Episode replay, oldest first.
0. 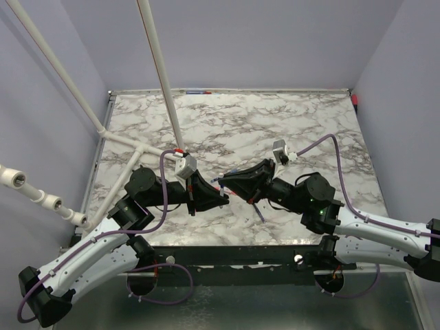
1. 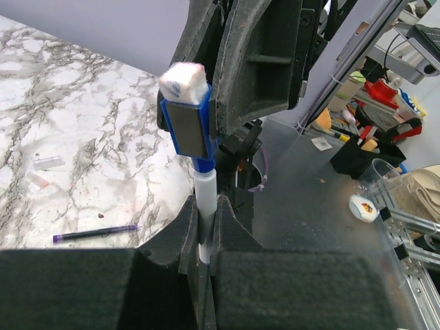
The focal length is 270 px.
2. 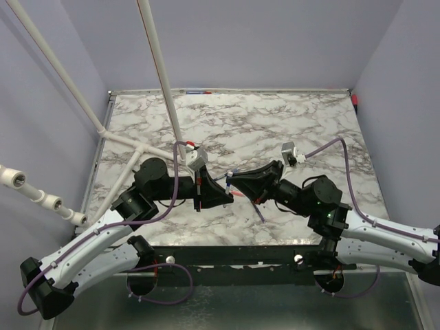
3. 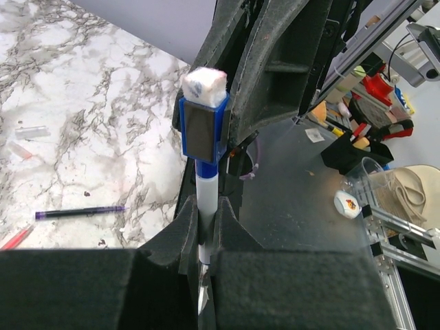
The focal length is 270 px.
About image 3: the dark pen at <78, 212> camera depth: 0.380 m
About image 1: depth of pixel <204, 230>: 0.119 m
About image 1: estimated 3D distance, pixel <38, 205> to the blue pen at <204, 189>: 0.393 m
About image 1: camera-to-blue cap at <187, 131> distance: 0.084 m
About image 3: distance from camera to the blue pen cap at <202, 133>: 0.088 m
